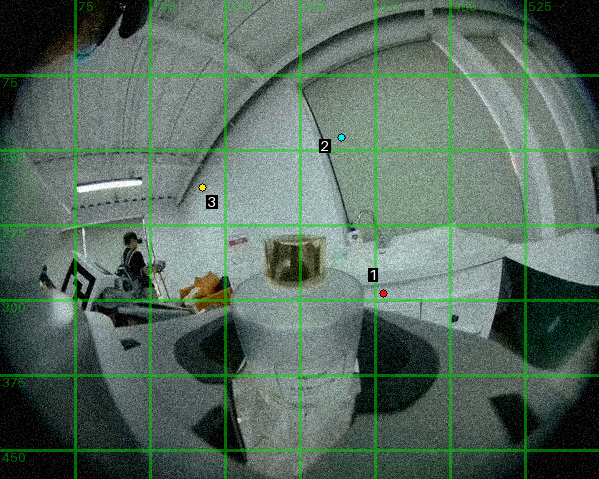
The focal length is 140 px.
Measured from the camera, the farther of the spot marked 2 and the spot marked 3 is the spot marked 3.
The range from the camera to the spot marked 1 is 19.4 in.
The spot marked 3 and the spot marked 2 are 103.5 in apart.
